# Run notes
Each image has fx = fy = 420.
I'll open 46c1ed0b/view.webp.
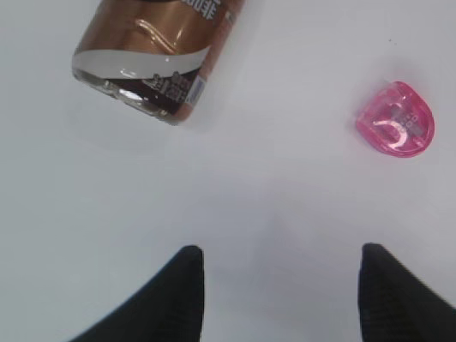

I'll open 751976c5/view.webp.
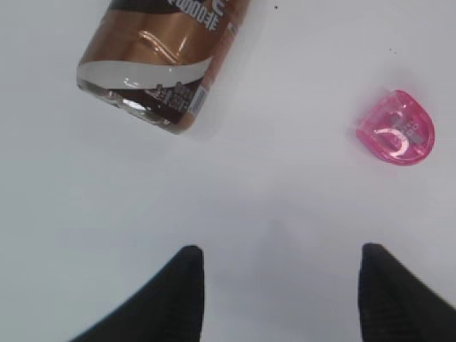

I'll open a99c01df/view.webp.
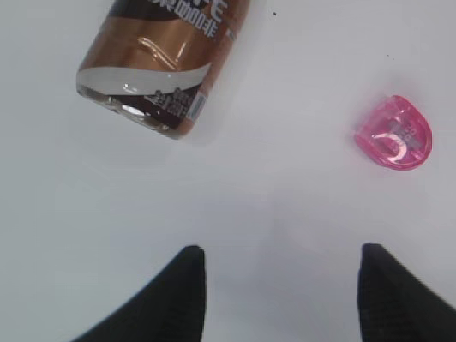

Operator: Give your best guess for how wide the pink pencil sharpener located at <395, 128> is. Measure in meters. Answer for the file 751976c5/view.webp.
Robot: 0.042 metres
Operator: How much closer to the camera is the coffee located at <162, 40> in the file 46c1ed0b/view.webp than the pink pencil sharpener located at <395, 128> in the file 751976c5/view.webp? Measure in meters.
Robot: 0.063 metres
